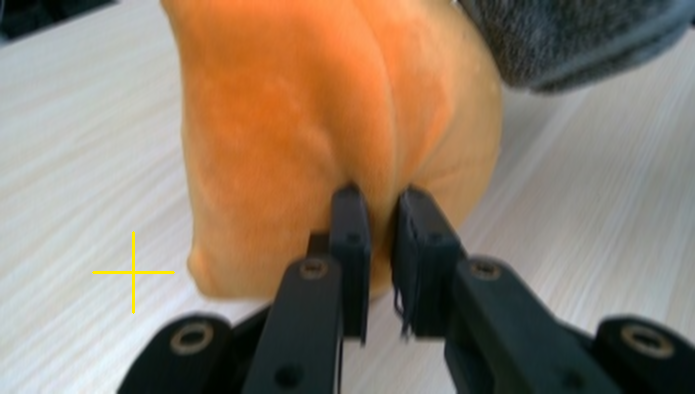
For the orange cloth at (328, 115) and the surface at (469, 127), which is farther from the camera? The surface at (469, 127)
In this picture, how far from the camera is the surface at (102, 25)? ~32.9 cm
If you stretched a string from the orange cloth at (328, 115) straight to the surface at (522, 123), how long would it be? ~19.5 cm
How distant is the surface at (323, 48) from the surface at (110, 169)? ~18.6 cm
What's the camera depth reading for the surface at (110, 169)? ~21.8 cm
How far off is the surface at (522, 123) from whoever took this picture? ~24.1 cm
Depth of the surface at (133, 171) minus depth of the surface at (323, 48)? ~11.9 cm
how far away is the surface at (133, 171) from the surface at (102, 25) ~20.7 cm
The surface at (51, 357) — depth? ~15.3 cm
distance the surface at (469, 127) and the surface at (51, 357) ~19.5 cm
